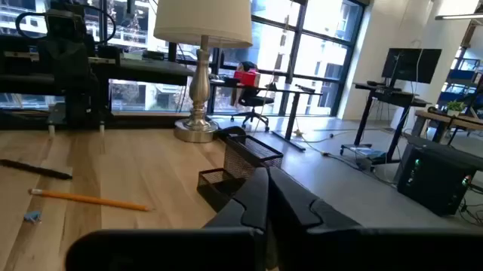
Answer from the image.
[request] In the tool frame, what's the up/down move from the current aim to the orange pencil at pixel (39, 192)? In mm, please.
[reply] down by 155
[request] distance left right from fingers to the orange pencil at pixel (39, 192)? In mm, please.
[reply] left by 327
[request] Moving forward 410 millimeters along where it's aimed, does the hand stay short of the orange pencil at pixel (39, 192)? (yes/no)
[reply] no
